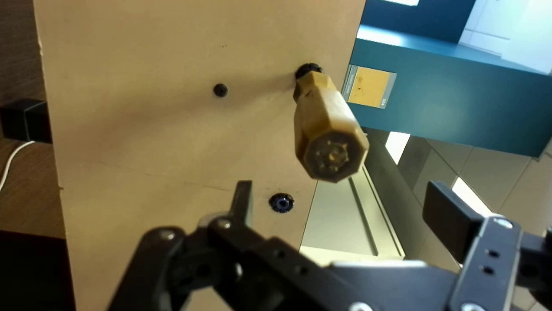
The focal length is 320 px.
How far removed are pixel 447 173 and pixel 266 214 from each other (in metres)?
2.587

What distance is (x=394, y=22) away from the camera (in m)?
2.682

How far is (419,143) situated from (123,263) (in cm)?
307.0

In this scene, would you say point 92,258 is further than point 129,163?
Yes

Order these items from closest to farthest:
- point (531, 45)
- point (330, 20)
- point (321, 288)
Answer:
point (321, 288) < point (330, 20) < point (531, 45)

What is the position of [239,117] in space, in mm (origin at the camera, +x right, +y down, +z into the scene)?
(-37, -39, 324)

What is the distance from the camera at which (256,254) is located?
9.0cm

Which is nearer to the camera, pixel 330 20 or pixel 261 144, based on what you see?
pixel 330 20

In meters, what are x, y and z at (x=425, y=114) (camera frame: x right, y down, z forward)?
(0.832, -0.231, 1.773)

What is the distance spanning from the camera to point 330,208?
125.35 inches

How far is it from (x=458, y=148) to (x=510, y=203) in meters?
0.655

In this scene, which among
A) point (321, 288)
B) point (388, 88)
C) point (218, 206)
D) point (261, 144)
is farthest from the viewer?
point (388, 88)

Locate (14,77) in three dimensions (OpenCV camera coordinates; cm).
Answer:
(-76.0, -22.7, 93.2)

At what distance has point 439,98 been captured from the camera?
5.676 feet

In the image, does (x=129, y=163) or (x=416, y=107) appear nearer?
(x=129, y=163)

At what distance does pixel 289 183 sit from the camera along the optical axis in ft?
1.168

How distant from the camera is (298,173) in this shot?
0.350 meters

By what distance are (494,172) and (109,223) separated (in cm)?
238.4

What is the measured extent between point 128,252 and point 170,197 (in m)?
0.100

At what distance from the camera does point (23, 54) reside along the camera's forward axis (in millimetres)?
950

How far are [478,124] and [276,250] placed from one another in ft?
6.775

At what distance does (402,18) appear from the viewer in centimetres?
266.7

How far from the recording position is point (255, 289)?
98 millimetres
